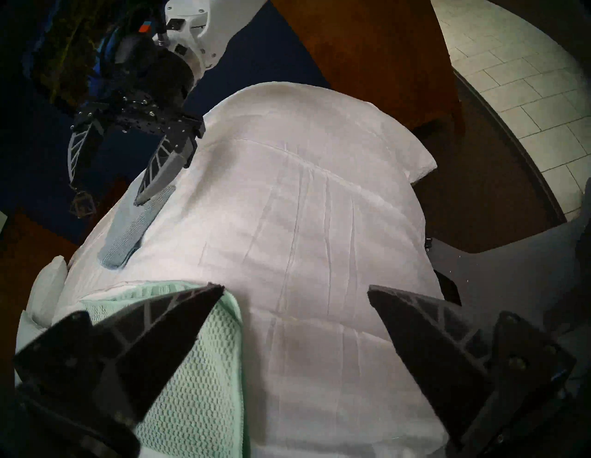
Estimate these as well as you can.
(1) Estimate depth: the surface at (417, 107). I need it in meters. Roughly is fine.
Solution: 0.78m, roughly.
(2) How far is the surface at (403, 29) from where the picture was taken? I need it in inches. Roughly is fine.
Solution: About 22in from the camera.
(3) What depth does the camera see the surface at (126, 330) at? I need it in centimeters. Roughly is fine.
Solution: Around 6cm.
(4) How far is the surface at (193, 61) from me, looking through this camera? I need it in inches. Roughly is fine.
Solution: The camera is 9in from the surface at (193, 61).
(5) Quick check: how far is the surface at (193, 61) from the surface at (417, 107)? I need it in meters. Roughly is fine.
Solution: Approximately 0.84m.
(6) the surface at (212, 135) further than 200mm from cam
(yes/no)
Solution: Yes
